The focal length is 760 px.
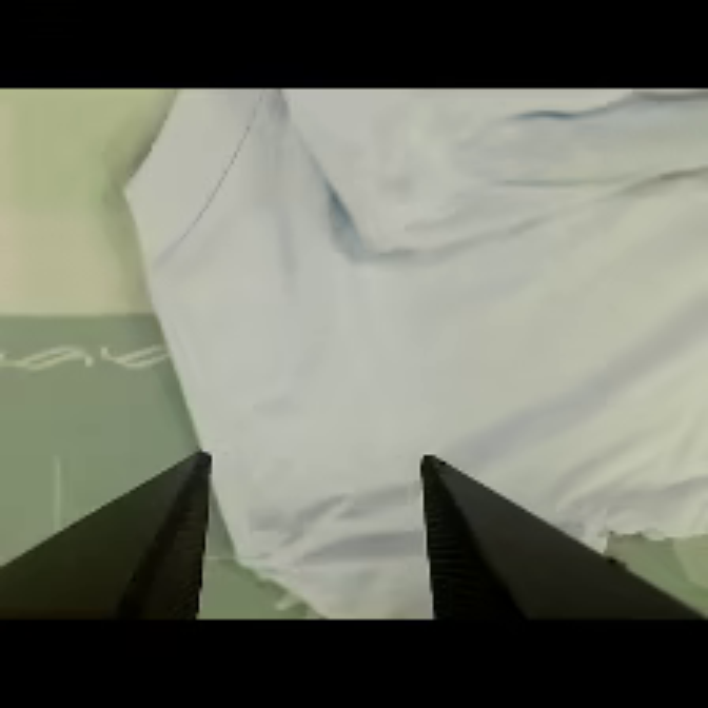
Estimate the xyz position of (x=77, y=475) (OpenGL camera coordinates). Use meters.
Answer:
(-0.101, -0.044, -0.303)

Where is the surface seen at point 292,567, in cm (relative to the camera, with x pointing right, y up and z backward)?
(-1.8, -9.8, -37.0)

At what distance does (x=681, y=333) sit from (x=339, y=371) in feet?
0.592

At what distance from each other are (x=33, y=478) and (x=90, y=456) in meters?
0.023

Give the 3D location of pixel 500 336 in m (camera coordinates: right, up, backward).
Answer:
(0.076, 0.013, -0.338)

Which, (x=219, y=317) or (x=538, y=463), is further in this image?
(x=538, y=463)

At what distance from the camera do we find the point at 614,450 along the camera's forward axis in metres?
0.408

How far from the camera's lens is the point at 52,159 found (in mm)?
238

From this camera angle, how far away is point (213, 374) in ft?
0.975

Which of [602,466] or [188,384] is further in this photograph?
[602,466]

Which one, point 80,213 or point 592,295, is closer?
point 80,213

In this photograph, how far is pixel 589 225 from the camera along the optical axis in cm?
32.0

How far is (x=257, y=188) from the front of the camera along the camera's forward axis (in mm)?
263

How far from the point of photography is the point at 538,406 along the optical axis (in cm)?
37.1

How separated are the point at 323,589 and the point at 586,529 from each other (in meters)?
0.160

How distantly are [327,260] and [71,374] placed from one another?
0.340 ft

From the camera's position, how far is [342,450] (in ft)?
1.126

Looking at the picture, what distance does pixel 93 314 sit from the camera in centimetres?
26.9

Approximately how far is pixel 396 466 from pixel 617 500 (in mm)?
155

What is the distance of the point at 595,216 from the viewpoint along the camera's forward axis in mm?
319

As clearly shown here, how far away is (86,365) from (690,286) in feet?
0.903
